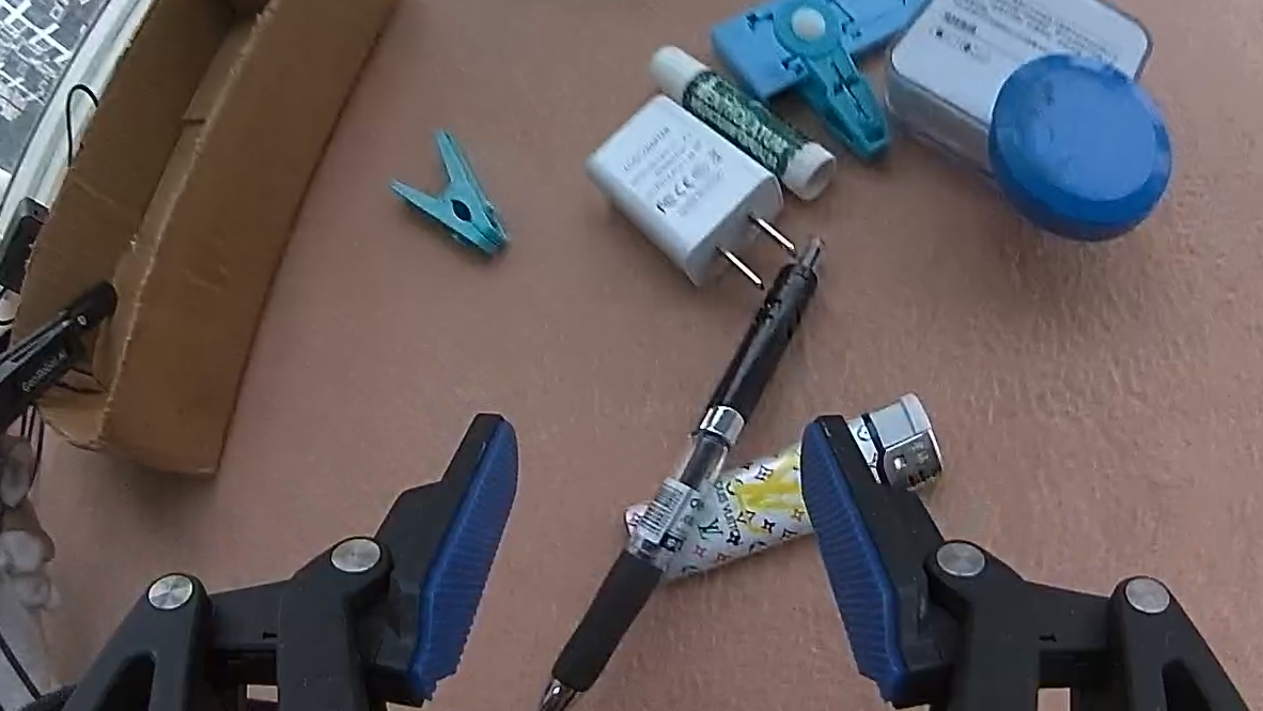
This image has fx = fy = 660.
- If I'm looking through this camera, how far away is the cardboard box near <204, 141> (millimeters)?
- 198 millimeters
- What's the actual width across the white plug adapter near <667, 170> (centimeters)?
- 3.5 centimeters
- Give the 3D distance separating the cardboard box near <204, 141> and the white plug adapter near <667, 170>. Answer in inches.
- 6.7 inches
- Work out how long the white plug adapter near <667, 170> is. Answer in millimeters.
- 50 millimeters
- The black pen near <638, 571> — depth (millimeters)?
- 147 millimeters
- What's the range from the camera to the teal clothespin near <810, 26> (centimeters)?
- 18.3 centimeters
